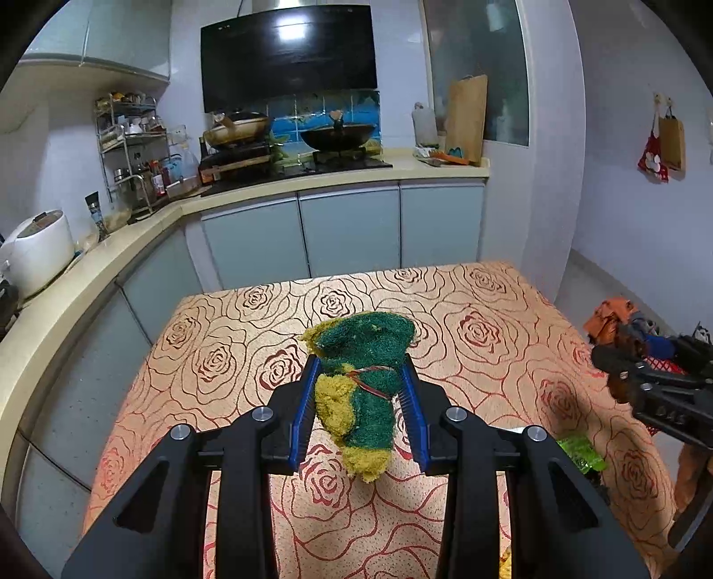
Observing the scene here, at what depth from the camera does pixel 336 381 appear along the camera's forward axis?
104 millimetres

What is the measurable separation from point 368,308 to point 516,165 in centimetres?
81.1

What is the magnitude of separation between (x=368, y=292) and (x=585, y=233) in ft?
7.584

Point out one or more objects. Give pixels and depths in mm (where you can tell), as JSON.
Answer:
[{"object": "rose-patterned table", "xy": [223, 356], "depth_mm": 334}, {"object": "kitchen counter", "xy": [112, 241]}, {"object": "green packet", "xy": [579, 452]}, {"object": "rice cooker", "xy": [38, 250]}]

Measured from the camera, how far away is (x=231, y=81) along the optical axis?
2.947ft

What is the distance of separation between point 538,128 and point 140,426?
1161 mm

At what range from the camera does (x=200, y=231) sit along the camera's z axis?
0.868 m

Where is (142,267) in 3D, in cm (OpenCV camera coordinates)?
(-56.2, -7.5, 56.1)

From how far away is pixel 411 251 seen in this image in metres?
1.083

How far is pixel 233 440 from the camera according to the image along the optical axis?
6.3cm

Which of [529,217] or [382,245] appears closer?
[529,217]

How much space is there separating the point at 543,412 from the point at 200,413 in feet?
1.243

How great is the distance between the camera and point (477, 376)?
0.280 meters

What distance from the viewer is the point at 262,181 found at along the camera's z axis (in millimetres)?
884

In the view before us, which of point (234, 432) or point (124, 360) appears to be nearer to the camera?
point (234, 432)

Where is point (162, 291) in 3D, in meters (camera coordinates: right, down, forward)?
(-0.568, -0.012, 0.666)

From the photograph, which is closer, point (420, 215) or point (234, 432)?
point (234, 432)

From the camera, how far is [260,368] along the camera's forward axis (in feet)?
1.039
